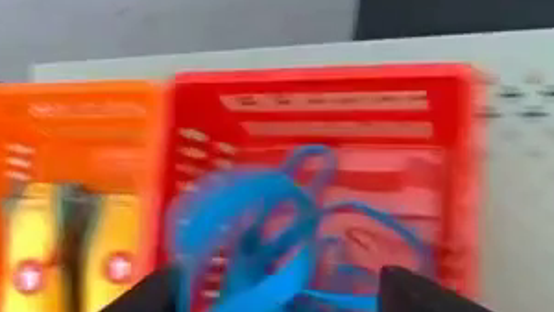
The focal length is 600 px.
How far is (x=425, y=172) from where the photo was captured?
24.4cm

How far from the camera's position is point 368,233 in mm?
246

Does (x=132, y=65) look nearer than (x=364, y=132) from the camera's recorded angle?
No

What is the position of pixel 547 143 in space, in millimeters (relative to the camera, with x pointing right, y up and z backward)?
(102, 4, -234)

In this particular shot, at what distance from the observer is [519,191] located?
23.5 cm

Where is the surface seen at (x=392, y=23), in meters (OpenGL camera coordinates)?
(0.144, 0.167, -0.782)

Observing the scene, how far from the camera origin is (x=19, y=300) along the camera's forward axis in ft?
0.787

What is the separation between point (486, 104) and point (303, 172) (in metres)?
0.077

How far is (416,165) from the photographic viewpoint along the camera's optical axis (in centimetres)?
24.6

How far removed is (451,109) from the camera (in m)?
0.211

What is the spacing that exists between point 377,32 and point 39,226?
2.023 ft

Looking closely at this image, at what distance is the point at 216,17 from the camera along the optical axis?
4.695 ft

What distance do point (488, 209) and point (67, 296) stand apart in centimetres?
17.5

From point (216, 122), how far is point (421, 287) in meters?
0.157

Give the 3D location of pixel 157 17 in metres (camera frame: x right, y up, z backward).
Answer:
(-0.297, 0.341, -1.486)

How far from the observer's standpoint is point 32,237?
242 millimetres

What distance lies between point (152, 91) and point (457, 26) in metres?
0.596

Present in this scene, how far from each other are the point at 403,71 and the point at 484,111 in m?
0.061

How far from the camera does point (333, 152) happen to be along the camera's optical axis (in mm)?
258
